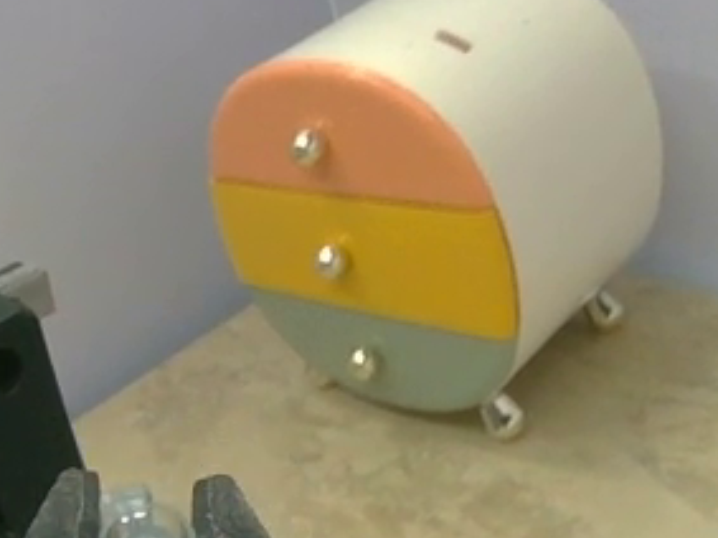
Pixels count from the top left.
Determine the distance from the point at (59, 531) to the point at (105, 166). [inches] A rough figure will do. 31 in
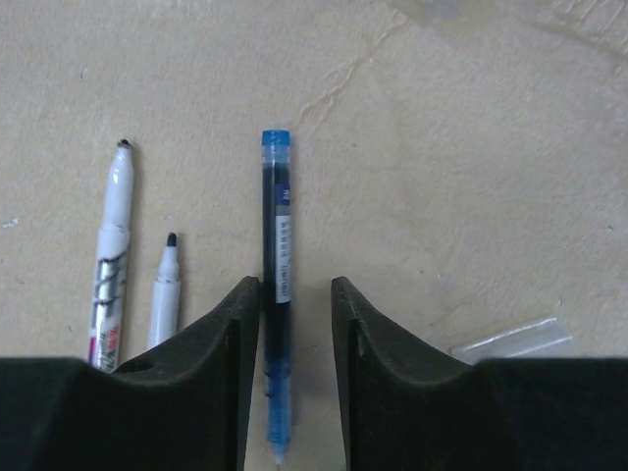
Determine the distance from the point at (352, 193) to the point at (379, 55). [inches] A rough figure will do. 2 in
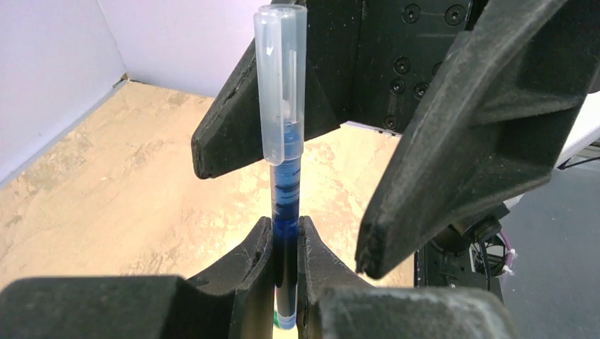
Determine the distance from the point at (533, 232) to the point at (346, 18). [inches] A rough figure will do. 23 in
